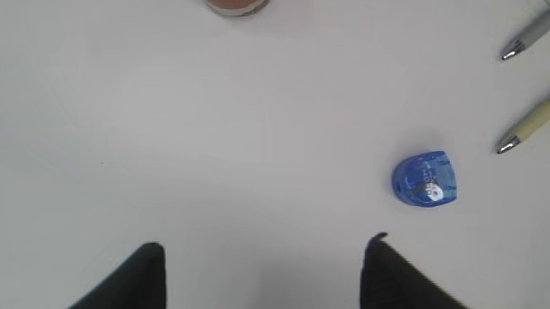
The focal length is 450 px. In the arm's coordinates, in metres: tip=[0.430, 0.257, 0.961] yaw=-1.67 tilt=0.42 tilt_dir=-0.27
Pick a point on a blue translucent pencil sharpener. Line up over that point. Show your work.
Blue translucent pencil sharpener: at (424, 179)
Spot straight below the gripper: (239, 213)
Offset right in the image ≈ 0.124 m
Offset up in the image ≈ 0.025 m
Image right, in the arm's axes = (cos(yaw), sin(yaw)) = (cos(-1.67), sin(-1.67)) = (-0.099, -0.995)
Image up, in the arm's axes = (-sin(yaw), cos(yaw)) = (0.995, -0.099)
Move = offset right × image right + offset up × image up = 0.124 × (-0.099, -0.995) + 0.025 × (0.995, -0.099) = (0.013, -0.126) m
New position = tip + move = (0.430, 0.257) + (0.013, -0.126) = (0.443, 0.131) m
Length of the move = √(0.013² + (-0.126)²) = 0.127 m
Lined up to begin with (within 0.02 m)? 0.127 ≥ 0.02, so no
